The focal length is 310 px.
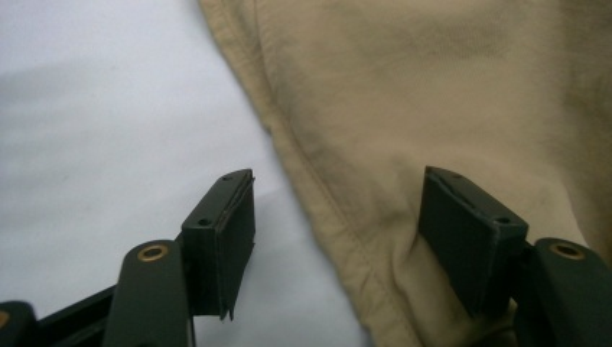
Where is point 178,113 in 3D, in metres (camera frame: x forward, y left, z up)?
(0.132, 0.054, 0.025)

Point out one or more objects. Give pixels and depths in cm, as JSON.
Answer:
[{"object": "stitched hem", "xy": [339, 217], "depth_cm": 9.4}]

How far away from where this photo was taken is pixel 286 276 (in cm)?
10.1

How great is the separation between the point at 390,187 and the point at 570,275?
0.155 ft

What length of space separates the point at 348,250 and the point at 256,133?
6.1 cm

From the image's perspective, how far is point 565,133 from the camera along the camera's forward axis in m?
0.112

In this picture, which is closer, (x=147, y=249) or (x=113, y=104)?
(x=147, y=249)

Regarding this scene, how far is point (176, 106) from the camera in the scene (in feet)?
0.440

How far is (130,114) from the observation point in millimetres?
132

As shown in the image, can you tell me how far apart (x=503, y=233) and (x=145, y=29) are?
176mm

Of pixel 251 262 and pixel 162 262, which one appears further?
pixel 251 262

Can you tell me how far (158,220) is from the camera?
0.110m

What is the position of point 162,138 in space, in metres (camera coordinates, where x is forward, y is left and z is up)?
(0.127, 0.059, 0.014)

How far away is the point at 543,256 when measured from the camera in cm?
6.2

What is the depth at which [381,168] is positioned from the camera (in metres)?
0.099

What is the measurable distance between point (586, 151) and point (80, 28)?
227mm

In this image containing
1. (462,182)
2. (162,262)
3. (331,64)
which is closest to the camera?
(162,262)

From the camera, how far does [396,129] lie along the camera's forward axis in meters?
0.113
